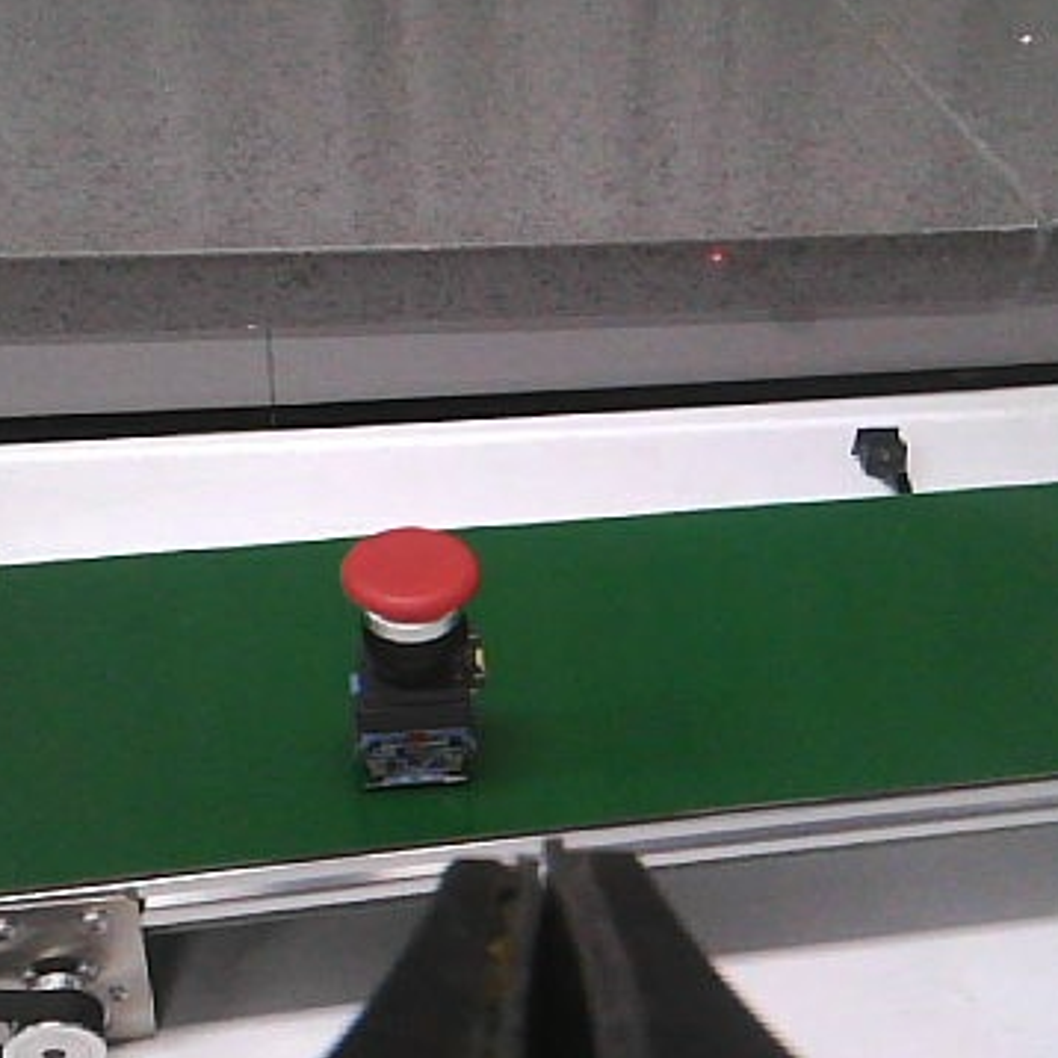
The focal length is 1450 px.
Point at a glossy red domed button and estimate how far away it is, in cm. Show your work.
Position in the image: (409, 577)
Endpoints: (344, 574), (480, 574)
Apparent span = 480 − 344 = 136 px
Physical span ≈ 3.8 cm
Depth = focal length × physical span ÷ apparent span = 1450 × 3.8 ÷ 136 = 40.5 cm
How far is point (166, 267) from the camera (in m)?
0.638
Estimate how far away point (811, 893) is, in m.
0.496
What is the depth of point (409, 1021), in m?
0.089
